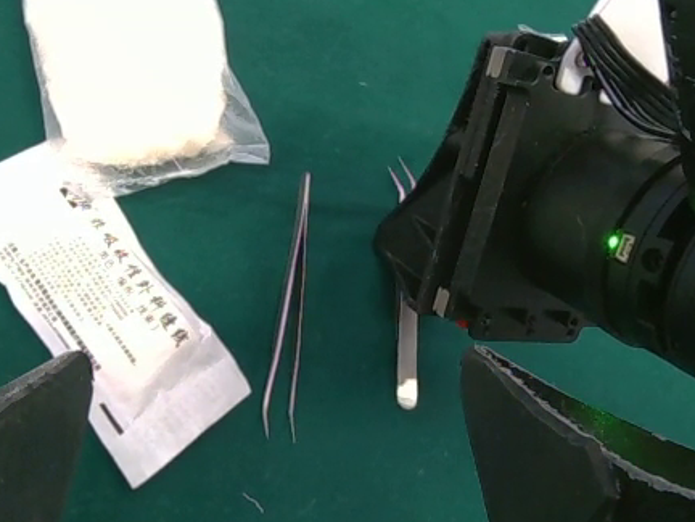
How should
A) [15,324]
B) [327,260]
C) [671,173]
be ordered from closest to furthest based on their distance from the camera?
1. [671,173]
2. [15,324]
3. [327,260]

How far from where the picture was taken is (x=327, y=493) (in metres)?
0.246

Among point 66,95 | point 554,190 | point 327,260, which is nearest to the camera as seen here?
point 554,190

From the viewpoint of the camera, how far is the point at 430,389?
11.25 inches

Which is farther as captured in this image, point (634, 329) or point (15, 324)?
point (15, 324)

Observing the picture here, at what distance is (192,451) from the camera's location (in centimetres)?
22.8

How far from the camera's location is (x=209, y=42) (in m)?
0.277

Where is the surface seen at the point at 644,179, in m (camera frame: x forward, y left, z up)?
(0.166, -0.077, 0.021)

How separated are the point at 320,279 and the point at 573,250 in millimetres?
126

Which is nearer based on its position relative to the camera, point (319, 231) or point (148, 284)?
point (148, 284)

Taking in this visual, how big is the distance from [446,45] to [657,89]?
210 millimetres

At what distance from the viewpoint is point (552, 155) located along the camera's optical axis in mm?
193

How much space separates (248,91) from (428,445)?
0.183 m

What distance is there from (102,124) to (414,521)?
7.98 inches

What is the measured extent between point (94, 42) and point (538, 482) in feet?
0.769

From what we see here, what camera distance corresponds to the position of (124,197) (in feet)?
0.823

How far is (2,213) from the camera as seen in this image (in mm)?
223

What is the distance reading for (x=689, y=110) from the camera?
116 millimetres

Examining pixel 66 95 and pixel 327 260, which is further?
pixel 327 260

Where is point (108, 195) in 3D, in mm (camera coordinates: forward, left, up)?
(244, 95, 26)

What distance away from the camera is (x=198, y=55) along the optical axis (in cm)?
27.2

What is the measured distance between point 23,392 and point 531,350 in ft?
0.856

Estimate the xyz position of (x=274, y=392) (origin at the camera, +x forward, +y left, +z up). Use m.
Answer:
(0.251, 0.030, -0.053)
